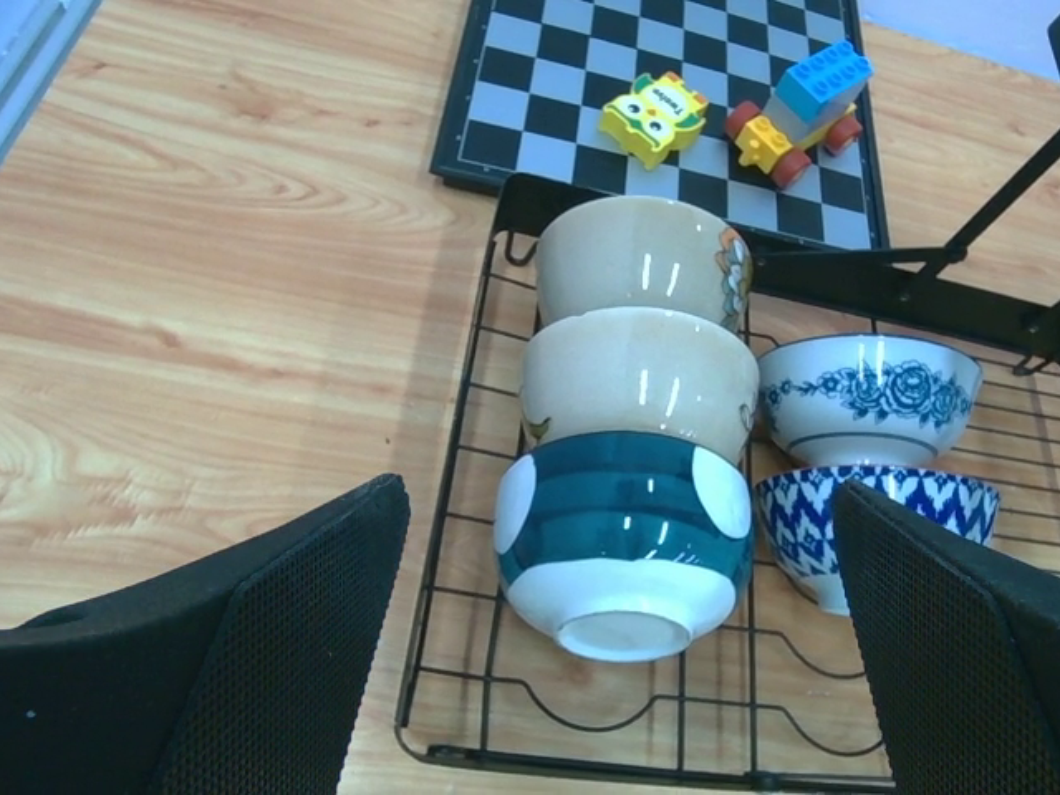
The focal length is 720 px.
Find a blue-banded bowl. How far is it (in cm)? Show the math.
Location: (623, 512)
Edges: (494, 547), (752, 547)
Size in pixels = 752 - 494 = 258 px
Real size ≈ 10.4 cm
Depth = focal length * real size / size in pixels = 720 * 10.4 / 258 = 29.0 cm
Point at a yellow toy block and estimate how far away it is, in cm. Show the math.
Location: (651, 116)
Edges: (629, 93), (689, 145)
Size in pixels = sqrt((689 - 629)^2 + (145 - 93)^2) = 79 px
Real size ≈ 5.3 cm
Depth = focal length * real size / size in pixels = 720 * 5.3 / 79 = 48.3 cm
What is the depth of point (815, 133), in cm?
49.6
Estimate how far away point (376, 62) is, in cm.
48.6
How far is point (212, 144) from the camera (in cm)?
42.7
